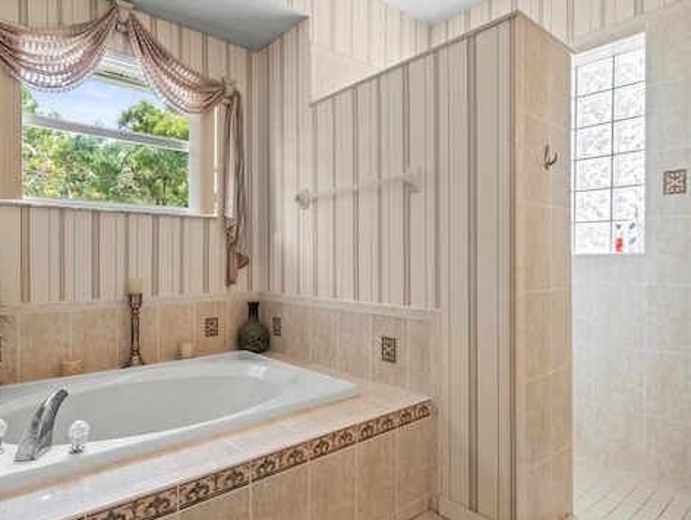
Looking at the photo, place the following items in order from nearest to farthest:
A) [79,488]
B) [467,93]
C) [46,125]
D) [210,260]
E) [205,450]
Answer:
1. [79,488]
2. [205,450]
3. [467,93]
4. [46,125]
5. [210,260]

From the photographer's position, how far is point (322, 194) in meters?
2.44

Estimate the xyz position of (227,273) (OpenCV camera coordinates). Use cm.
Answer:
(-74, 8, 276)

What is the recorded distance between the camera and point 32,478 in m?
1.07

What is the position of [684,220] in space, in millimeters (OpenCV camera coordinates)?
(1567, -182, 2255)

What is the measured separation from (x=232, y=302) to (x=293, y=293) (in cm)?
43

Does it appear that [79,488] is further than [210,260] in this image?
No

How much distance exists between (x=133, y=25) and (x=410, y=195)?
5.68ft

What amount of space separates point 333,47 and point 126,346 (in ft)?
6.76

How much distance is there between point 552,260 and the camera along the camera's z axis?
1875mm

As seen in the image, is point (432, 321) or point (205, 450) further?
point (432, 321)

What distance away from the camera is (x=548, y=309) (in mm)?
1847

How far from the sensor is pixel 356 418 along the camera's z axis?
1.64 meters

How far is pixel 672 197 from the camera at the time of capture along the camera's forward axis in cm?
230

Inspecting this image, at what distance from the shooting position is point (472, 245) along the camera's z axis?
1.81 m

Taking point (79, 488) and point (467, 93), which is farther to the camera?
point (467, 93)

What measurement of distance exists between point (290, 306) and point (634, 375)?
6.02 feet

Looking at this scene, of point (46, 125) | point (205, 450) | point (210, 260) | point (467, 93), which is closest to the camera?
point (205, 450)

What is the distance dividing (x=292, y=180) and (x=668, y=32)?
6.45 ft

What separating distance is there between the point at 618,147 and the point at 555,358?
52.2 inches

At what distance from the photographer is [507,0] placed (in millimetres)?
2865

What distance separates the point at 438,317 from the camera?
1.93 meters

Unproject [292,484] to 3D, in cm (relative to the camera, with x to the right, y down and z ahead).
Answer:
(-17, 70, 139)
